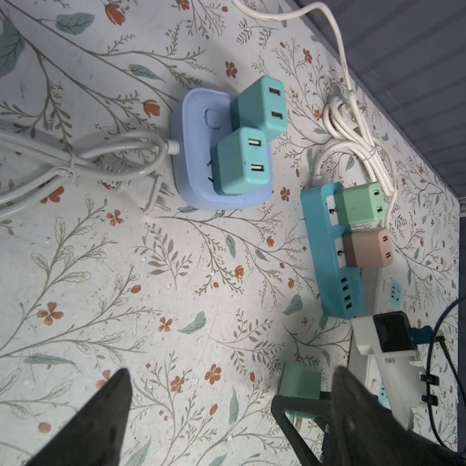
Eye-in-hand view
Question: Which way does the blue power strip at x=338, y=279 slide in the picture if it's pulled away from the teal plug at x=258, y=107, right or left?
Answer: right

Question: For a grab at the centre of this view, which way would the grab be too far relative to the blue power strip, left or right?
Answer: left

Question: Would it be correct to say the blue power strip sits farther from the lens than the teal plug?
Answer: yes

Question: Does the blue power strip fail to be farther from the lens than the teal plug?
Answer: no

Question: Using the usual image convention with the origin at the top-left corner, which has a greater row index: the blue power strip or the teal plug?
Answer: the blue power strip

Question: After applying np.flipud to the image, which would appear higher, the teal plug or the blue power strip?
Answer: the blue power strip

